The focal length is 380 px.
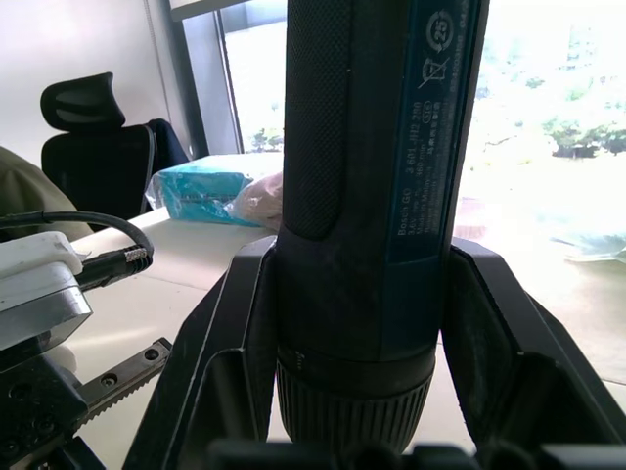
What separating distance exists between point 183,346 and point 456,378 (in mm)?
53

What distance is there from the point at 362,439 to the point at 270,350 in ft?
0.10

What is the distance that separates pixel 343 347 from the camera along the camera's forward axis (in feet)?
0.24

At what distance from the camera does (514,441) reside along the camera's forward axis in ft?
0.20

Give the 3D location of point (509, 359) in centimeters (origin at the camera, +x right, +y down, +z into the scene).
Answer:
(3.1, 2.0, 5.9)

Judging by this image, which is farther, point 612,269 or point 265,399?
point 612,269

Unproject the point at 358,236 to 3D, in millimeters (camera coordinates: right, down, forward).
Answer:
(8, 1, 68)

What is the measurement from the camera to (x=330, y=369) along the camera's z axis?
0.08 meters

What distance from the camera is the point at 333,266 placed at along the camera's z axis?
7.1 centimetres

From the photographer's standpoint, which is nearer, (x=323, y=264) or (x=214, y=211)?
(x=323, y=264)

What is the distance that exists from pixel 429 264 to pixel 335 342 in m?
0.02

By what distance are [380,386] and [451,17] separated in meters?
0.07

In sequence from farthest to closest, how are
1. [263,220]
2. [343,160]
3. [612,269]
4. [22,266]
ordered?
[263,220], [612,269], [22,266], [343,160]

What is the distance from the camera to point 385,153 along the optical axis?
6.3 centimetres

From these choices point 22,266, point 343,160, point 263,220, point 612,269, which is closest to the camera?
point 343,160

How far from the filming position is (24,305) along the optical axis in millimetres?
116

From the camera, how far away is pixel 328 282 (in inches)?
2.84

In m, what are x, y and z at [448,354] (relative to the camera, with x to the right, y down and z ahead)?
(0.028, 0.026, 0.080)

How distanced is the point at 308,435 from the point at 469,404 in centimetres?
3.8

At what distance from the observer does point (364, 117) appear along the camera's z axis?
0.205ft

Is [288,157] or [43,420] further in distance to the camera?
[43,420]

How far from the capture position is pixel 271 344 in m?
0.08
